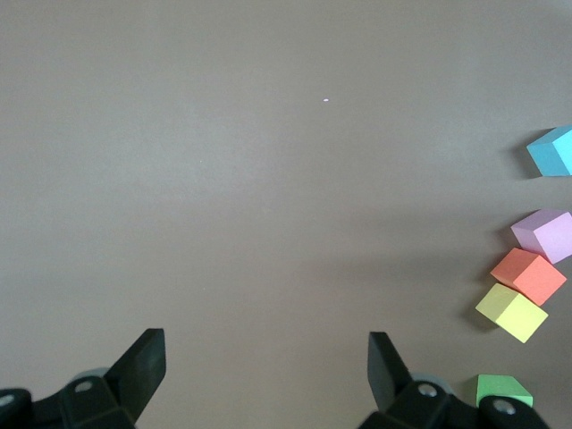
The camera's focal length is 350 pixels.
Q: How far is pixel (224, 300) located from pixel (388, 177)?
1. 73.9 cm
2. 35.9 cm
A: 2. 35.9 cm
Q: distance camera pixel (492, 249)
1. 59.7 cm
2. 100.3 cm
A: 1. 59.7 cm
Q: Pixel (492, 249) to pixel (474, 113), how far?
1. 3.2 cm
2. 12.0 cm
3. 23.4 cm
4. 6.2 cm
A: 3. 23.4 cm
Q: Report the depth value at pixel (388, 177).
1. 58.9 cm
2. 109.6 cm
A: 1. 58.9 cm
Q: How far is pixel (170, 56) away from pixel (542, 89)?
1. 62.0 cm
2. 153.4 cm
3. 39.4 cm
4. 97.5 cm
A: 1. 62.0 cm
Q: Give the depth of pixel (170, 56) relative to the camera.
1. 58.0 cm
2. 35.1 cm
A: 1. 58.0 cm
